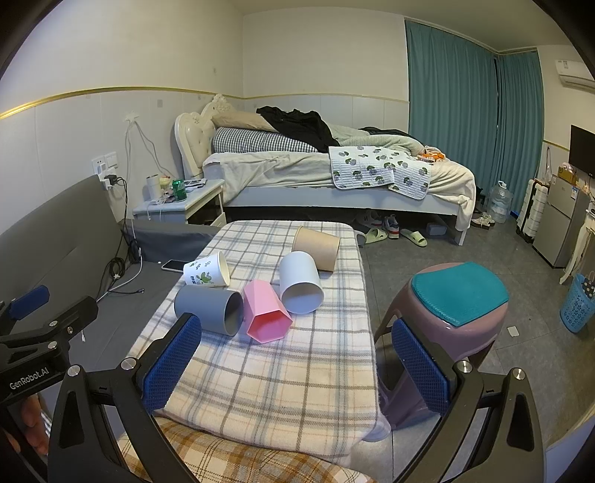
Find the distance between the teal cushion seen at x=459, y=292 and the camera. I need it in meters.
Close to 0.447m.

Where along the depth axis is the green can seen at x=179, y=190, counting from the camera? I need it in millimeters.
That's 995mm.

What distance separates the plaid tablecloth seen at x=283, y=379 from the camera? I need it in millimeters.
The camera is 271mm from the plaid tablecloth seen at x=283, y=379.

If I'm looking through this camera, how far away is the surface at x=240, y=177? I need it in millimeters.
Roughly 1426mm.

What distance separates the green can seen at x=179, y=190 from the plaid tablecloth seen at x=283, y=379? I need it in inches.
Around 40.3in, point to point.

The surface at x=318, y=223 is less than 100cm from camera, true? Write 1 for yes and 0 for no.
1

